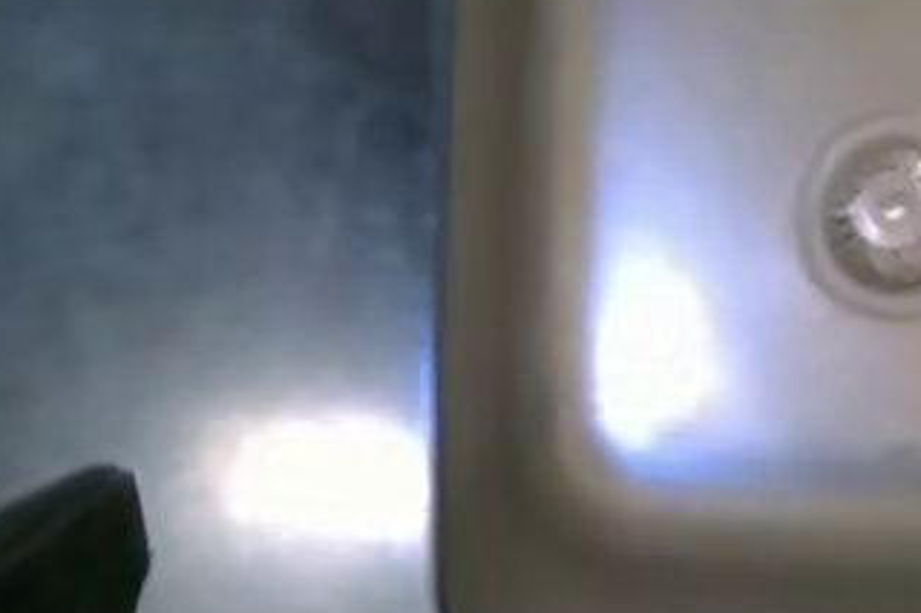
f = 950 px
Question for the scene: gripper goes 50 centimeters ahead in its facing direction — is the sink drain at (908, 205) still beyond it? no
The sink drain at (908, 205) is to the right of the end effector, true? yes
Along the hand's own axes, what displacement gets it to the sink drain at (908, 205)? right 10.5 centimeters, then down 8.4 centimeters, then forward 22.5 centimeters
